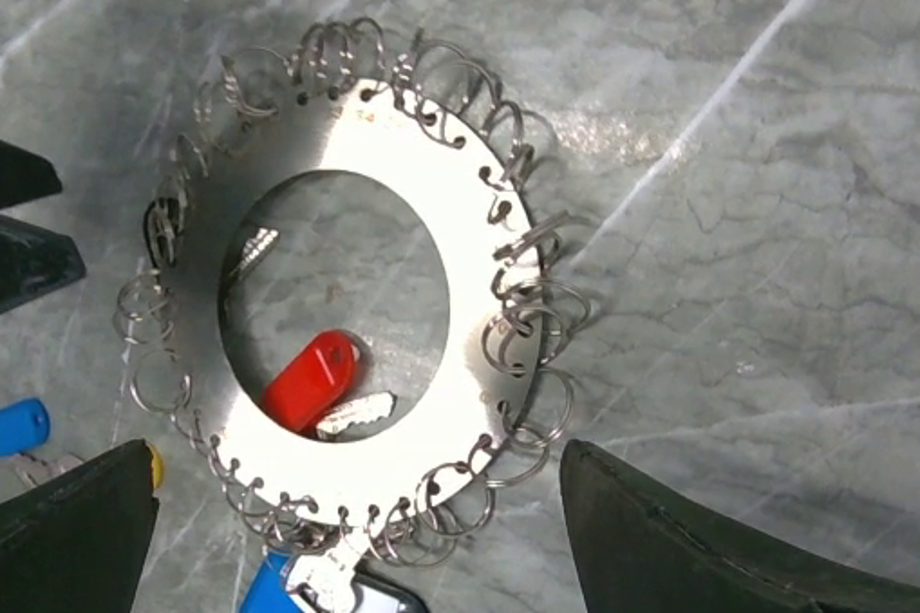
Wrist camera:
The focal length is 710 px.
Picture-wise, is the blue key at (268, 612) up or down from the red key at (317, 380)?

down

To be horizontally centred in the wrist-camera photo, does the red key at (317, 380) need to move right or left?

right

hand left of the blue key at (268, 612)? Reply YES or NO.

NO

